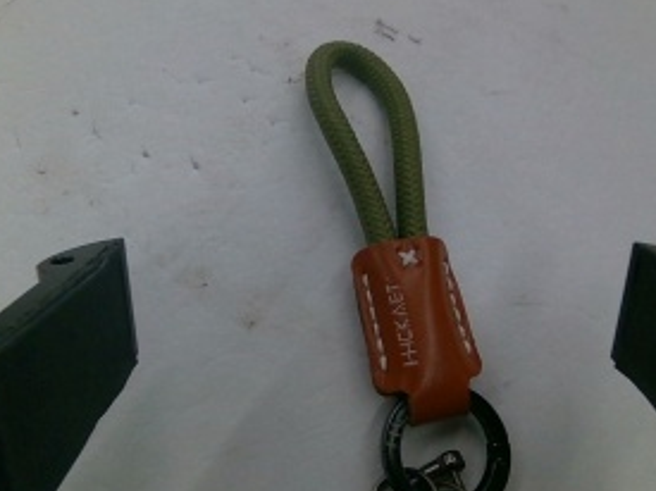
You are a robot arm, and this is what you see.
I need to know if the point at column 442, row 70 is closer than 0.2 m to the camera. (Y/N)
Y
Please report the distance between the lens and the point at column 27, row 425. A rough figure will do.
The point at column 27, row 425 is at a depth of 0.06 m.
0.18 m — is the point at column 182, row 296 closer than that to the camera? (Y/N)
Y
